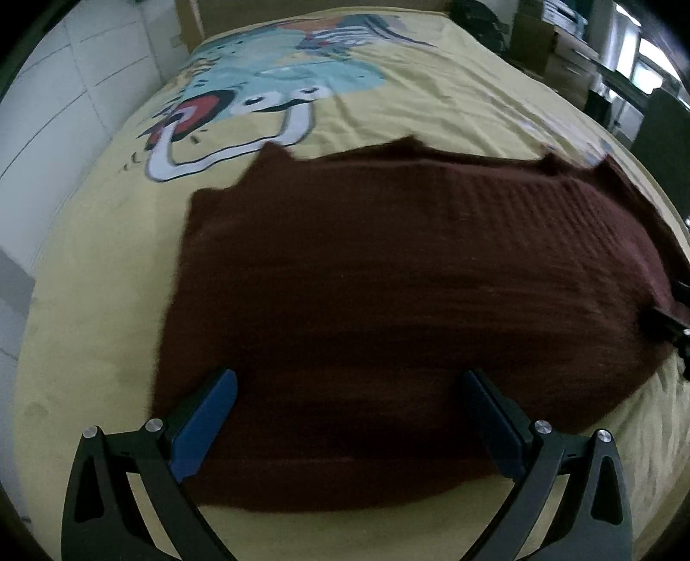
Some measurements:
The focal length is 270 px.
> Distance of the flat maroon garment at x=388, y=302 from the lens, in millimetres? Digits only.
116
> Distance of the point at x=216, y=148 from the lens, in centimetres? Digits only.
25.9
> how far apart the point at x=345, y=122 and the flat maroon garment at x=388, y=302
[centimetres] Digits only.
24.2
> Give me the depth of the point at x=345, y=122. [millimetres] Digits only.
257
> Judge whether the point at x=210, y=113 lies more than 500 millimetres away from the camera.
No
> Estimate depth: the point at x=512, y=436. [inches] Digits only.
2.4
